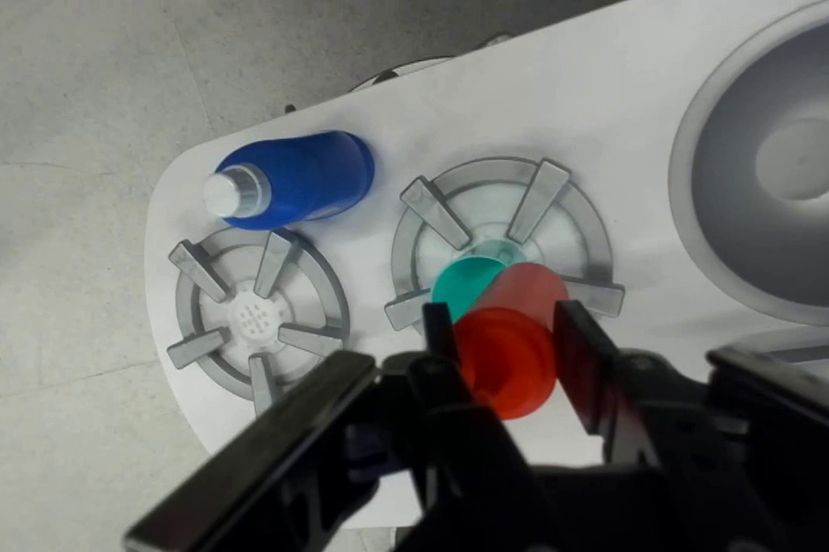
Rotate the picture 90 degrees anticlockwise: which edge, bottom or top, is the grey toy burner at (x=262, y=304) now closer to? Bottom.
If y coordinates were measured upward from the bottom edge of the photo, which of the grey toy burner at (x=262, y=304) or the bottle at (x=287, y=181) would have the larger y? The bottle.
